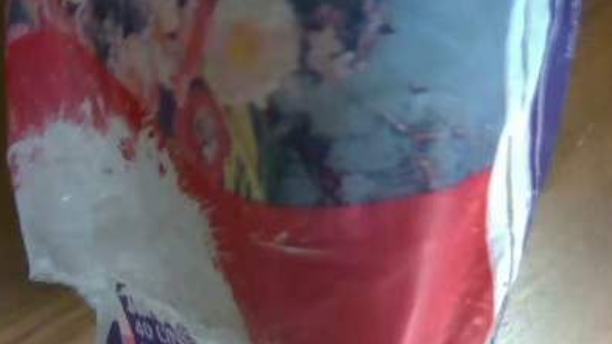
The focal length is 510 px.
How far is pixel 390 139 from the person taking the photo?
6.3cm

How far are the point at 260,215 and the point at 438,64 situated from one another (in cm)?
3.1

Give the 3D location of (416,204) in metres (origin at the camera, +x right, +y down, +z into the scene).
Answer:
(0.014, 0.004, 0.063)

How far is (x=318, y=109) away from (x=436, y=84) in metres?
0.015

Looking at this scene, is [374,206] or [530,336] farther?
[530,336]

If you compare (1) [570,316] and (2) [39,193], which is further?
(1) [570,316]

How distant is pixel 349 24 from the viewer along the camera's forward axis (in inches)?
2.45

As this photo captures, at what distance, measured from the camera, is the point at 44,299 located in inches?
7.64

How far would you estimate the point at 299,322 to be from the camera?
6.8cm

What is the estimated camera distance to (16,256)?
18.9 centimetres

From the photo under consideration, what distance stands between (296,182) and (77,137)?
0.068m

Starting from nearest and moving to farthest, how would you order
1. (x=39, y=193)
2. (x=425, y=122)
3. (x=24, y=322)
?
(x=425, y=122)
(x=39, y=193)
(x=24, y=322)

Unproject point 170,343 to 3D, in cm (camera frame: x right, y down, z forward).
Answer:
(-3.3, 4.2, 12.8)

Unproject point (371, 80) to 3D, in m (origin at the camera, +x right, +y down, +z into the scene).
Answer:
(0.008, -0.011, 0.063)

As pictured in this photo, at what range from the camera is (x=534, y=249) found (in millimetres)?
288

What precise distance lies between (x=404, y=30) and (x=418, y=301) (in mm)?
34

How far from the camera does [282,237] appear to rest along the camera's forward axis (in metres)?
0.069

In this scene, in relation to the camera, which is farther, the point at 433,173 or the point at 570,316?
the point at 570,316

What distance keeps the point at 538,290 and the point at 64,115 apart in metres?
0.277

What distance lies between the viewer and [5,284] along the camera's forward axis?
189mm

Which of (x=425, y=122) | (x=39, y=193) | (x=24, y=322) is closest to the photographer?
(x=425, y=122)

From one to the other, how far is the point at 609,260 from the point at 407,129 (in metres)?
0.328

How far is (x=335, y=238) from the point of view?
0.066 m
